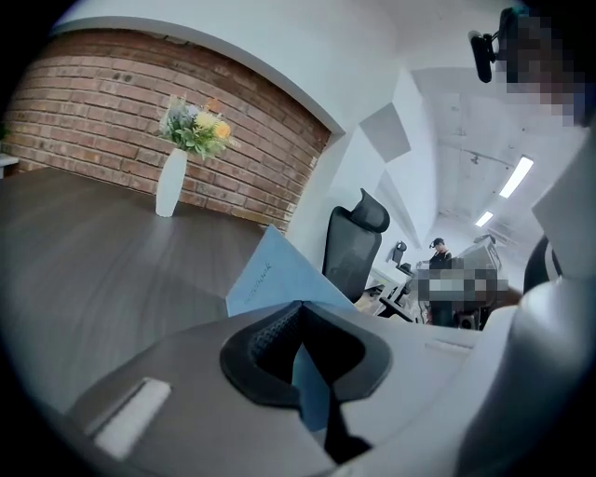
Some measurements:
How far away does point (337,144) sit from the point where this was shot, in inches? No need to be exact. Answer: 27 in.
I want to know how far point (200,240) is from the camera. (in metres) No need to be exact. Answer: 0.33 m.
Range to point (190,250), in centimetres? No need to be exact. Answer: 28 cm.
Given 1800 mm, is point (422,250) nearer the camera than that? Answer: No.
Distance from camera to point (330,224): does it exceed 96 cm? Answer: No.
